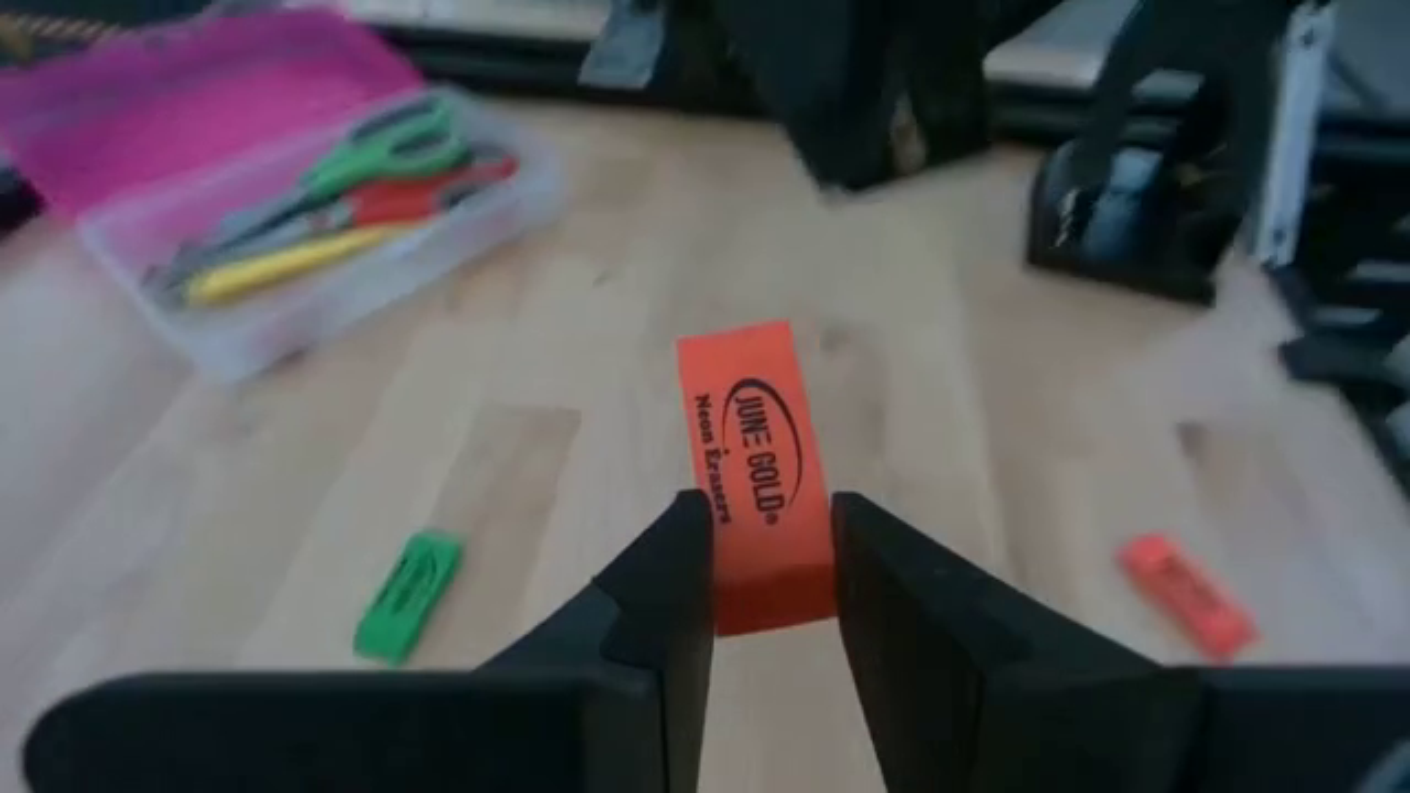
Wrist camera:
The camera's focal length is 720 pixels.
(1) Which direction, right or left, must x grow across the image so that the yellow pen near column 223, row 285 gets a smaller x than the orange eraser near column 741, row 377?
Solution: Right
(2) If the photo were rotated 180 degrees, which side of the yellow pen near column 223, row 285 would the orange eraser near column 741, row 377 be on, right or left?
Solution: Left
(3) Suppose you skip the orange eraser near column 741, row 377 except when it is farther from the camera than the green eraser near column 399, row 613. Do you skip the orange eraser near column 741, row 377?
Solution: Yes
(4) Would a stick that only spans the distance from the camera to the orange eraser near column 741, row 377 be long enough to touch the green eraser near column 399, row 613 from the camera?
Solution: No
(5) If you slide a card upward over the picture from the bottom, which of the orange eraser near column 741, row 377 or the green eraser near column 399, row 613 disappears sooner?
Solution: The green eraser
